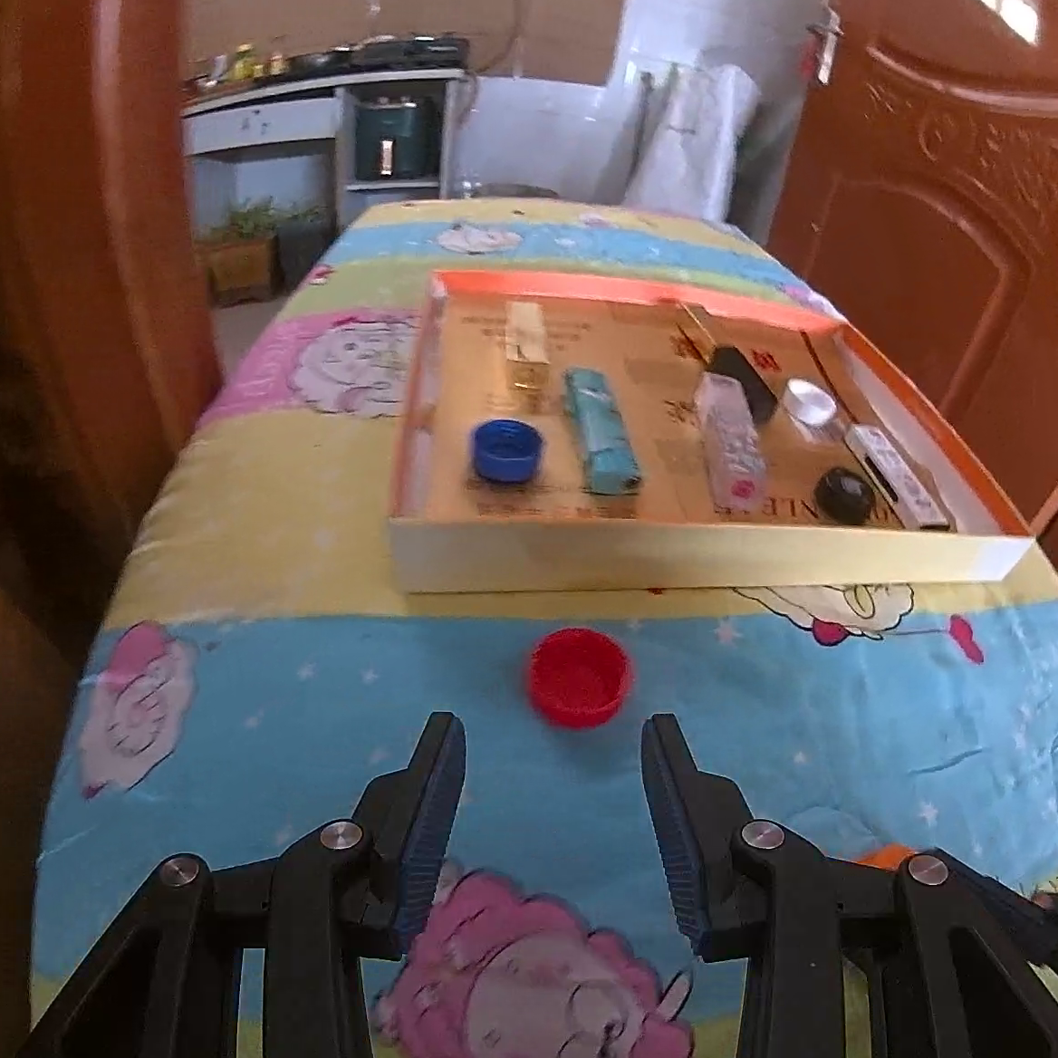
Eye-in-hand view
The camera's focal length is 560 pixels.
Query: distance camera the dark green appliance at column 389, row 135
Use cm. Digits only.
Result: 121.7
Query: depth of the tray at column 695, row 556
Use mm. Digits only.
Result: 185
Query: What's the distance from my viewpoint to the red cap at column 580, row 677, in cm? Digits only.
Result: 16.6
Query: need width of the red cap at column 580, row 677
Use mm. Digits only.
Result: 31
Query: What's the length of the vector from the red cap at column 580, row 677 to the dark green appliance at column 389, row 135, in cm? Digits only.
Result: 179.6
